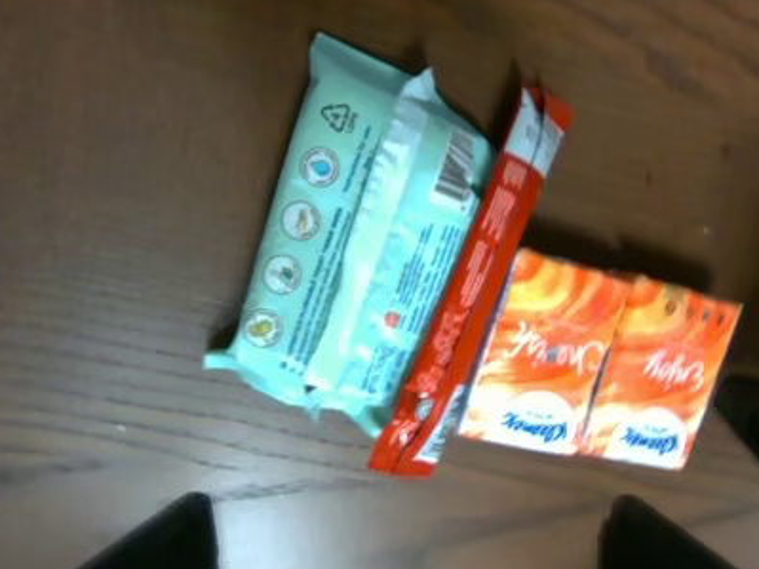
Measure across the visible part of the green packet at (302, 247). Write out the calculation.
True span ≈ 12.2 cm
Endpoints: (255, 386), (367, 56)
Apparent span = √((367 - 255)² + (386 - 56)²) = 348 px
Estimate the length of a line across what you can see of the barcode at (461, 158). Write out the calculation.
True span ≈ 2.4 cm
Endpoints: (450, 199), (469, 135)
Apparent span = √((469 - 450)² + (199 - 135)²) = 67 px
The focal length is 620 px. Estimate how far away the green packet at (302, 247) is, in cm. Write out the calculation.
Depth = focal length · true span / apparent span = 620 · 12.2 / 348 = 21.7 cm
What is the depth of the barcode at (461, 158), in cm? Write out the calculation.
Depth = focal length · true span / apparent span = 620 · 2.4 / 67 = 22.2 cm
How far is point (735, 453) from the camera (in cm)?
30.2
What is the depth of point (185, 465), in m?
0.237
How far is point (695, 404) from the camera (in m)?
0.253
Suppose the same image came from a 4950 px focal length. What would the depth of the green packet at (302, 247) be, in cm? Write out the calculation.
Depth = focal length · true span / apparent span = 4950 · 12.2 / 348 = 173.5 cm
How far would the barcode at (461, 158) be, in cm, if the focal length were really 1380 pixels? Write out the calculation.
Depth = focal length · true span / apparent span = 1380 · 2.4 / 67 = 49.4 cm
